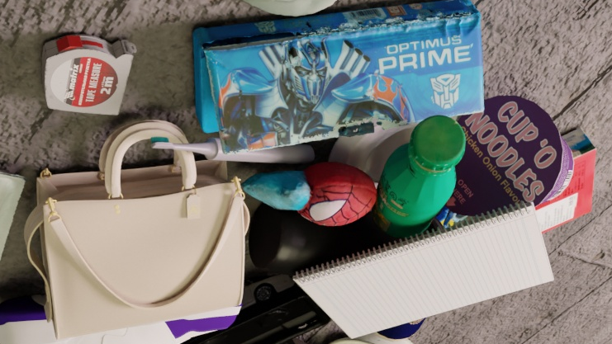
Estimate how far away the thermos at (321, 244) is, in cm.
83.0
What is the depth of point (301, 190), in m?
0.692
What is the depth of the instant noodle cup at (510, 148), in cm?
80.3
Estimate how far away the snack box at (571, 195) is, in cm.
94.1
